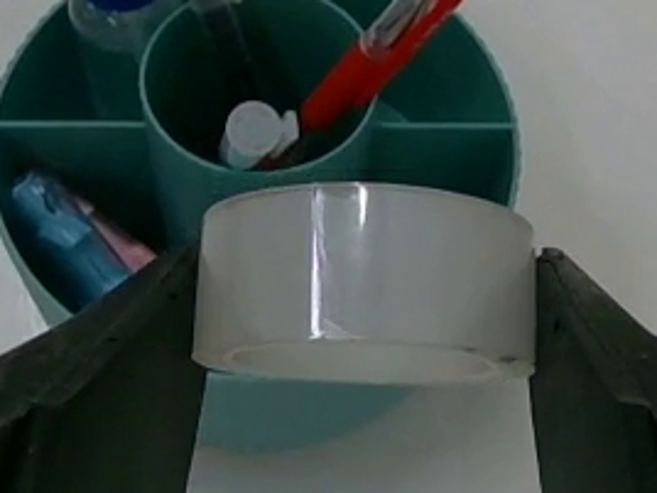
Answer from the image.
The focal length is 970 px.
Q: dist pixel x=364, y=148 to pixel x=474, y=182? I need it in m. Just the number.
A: 0.046
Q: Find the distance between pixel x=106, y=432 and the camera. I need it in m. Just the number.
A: 0.103
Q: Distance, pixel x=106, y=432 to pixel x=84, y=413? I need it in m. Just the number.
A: 0.008
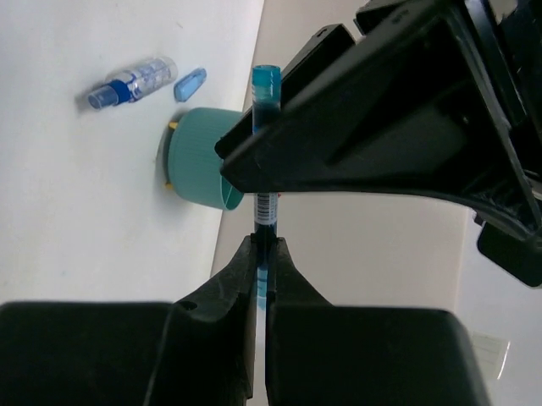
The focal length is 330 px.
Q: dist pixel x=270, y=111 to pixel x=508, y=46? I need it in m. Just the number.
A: 0.077
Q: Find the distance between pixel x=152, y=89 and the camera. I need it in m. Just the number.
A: 0.374
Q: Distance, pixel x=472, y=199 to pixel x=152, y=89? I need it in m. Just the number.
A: 0.353
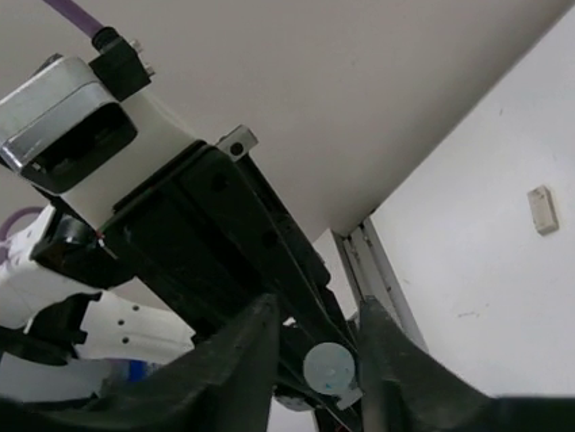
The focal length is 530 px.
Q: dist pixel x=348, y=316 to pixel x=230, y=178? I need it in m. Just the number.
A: 0.543
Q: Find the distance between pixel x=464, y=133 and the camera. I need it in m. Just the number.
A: 0.720
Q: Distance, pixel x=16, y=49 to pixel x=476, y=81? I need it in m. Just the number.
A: 0.592
